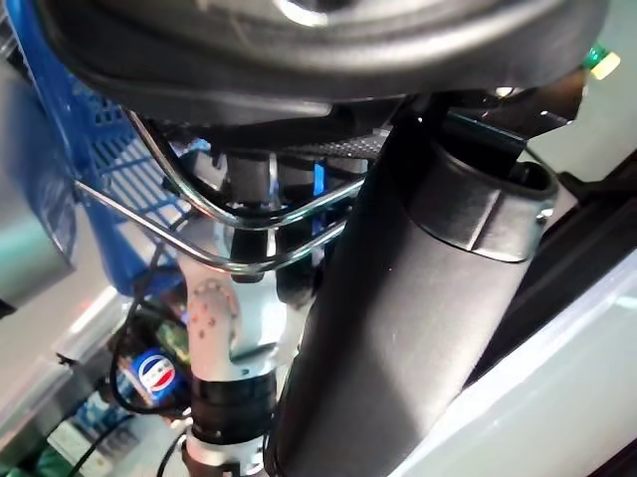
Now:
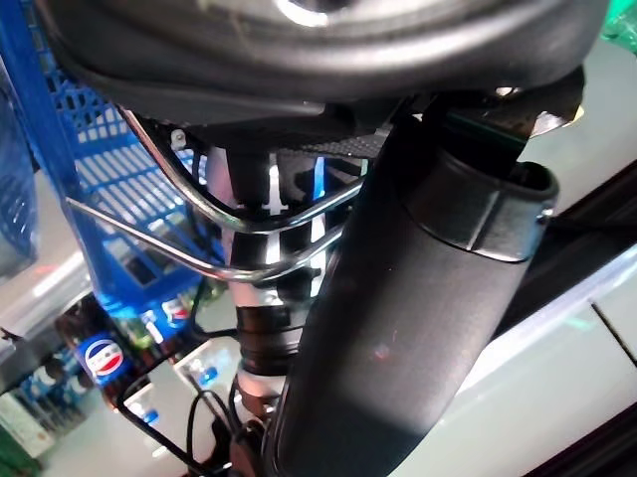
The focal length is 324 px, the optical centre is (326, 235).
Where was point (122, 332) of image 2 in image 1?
[169, 349]
